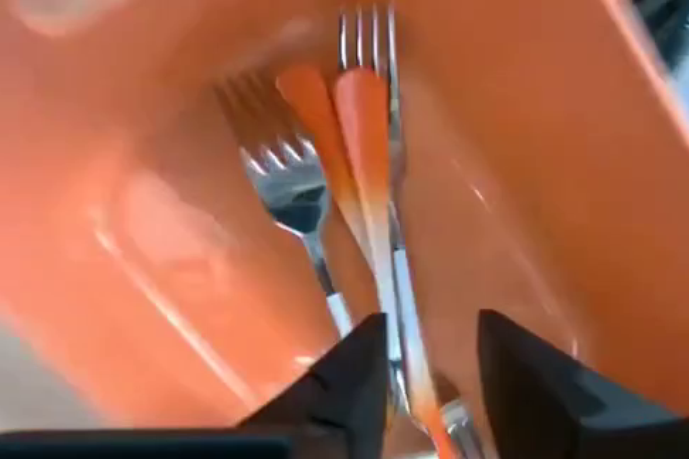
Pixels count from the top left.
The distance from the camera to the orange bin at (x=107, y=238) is 142 millimetres.
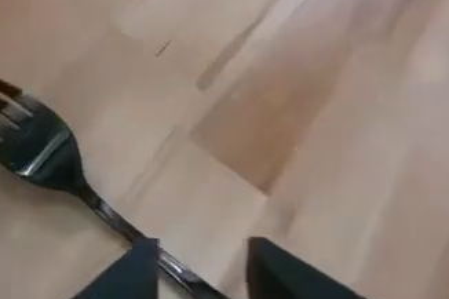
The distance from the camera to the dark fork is 147 millimetres.
